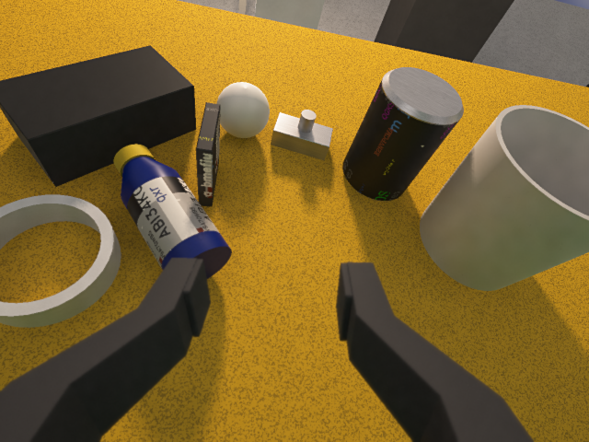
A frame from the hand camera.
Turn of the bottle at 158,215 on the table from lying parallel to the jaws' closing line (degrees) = 51
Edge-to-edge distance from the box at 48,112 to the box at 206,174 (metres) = 0.04
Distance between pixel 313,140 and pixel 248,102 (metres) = 0.08
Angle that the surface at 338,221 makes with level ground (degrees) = 0
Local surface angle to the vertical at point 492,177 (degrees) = 3
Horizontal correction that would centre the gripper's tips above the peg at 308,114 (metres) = 0.24
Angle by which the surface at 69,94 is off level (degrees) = 0
